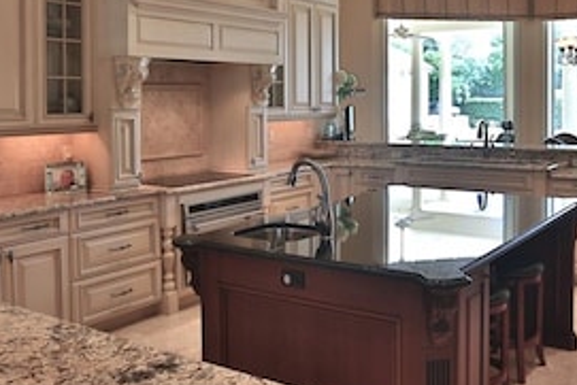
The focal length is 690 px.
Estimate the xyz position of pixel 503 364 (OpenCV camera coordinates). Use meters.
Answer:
(1.03, 0.81, 3.29)

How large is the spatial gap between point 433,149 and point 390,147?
42cm

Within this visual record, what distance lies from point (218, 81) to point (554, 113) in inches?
227

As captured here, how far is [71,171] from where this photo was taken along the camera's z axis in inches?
183

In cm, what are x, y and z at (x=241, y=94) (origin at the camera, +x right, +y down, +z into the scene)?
(-36, -79, 548)

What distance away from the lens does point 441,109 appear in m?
9.92

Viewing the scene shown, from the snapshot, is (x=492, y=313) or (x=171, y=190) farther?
(x=171, y=190)

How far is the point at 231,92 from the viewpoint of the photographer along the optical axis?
18.3 feet

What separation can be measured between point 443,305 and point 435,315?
0.05 m

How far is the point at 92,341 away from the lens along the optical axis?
5.29ft

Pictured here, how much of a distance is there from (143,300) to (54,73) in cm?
157

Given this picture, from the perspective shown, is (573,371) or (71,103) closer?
(573,371)

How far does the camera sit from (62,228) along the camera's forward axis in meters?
4.22

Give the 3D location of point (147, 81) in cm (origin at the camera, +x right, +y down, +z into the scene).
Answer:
(-105, -85, 529)

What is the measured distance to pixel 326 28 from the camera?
6353 millimetres

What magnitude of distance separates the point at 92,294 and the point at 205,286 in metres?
1.60

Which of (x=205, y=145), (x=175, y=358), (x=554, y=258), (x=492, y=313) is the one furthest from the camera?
(x=205, y=145)

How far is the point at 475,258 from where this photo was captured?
8.14ft

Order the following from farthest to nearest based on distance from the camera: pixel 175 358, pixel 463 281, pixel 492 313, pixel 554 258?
pixel 554 258 → pixel 492 313 → pixel 463 281 → pixel 175 358

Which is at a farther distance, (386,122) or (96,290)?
(386,122)

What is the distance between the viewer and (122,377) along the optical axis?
140 centimetres

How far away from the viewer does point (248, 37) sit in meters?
5.22

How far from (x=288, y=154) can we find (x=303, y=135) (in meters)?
0.27
